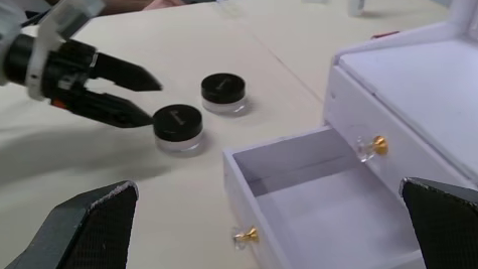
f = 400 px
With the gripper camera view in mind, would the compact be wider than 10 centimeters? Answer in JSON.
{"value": false}
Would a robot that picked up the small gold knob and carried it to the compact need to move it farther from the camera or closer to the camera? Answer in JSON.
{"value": "farther"}
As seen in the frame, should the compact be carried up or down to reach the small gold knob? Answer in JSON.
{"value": "down"}
